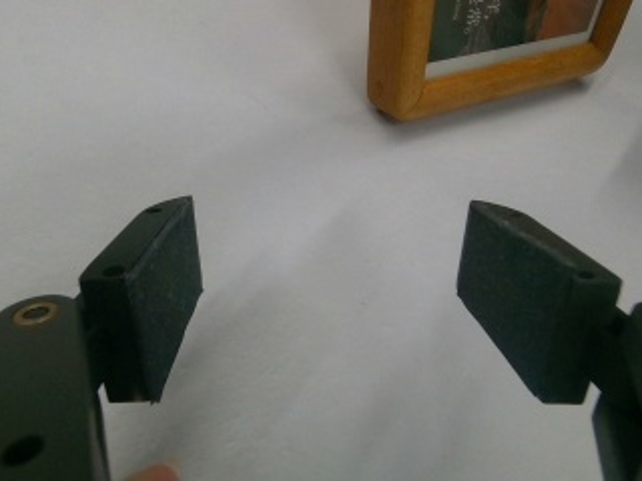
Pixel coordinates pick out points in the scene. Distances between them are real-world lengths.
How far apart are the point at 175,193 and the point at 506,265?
4.00 inches

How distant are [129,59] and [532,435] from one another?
18.9cm

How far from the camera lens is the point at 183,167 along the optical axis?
0.146 metres

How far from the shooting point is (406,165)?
0.168 metres

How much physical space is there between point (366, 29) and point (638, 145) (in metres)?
0.135

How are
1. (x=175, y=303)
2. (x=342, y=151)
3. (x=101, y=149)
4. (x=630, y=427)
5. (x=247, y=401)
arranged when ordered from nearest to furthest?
(x=630, y=427), (x=175, y=303), (x=247, y=401), (x=101, y=149), (x=342, y=151)

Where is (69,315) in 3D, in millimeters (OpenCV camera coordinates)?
(-40, 12, 67)

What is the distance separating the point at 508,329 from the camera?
0.090 m

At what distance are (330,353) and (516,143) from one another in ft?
0.408

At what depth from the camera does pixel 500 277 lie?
0.092 m

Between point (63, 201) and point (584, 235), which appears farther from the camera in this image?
point (584, 235)

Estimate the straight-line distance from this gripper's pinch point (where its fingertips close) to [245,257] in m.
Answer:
0.037

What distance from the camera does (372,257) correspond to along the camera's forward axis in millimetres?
145

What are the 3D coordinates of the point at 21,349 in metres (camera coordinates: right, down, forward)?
(-0.043, 0.016, 0.060)

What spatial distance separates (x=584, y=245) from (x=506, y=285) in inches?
3.88

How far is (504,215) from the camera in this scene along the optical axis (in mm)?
95

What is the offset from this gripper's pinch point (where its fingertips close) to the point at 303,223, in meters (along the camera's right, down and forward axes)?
(-0.006, -0.001, 0.038)

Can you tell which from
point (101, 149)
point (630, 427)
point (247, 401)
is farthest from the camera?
point (101, 149)

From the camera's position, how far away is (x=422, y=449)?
0.388 feet

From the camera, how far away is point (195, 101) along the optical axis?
161 millimetres

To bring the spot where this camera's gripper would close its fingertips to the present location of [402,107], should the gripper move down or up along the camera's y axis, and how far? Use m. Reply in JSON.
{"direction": "up", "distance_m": 0.045}

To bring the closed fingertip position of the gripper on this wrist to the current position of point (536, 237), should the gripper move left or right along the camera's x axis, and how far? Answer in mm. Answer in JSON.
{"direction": "right", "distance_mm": 41}

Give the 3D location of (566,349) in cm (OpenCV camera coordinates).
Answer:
(4.3, 1.9, 7.7)

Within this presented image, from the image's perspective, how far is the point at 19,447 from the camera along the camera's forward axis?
47mm

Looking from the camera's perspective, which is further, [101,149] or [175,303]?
[101,149]

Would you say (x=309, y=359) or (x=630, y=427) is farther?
(x=309, y=359)
